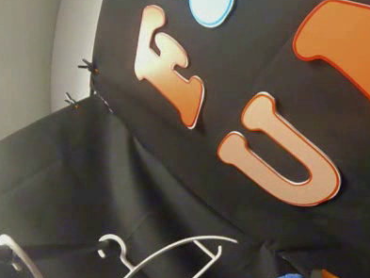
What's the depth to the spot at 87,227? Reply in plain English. 106.1cm or so.
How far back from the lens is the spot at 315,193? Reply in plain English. About 64.9cm from the camera.
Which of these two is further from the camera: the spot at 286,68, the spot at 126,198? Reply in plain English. Farther: the spot at 126,198
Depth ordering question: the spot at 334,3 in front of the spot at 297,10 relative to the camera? Yes
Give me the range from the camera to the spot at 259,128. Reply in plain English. 66.5cm, roughly.
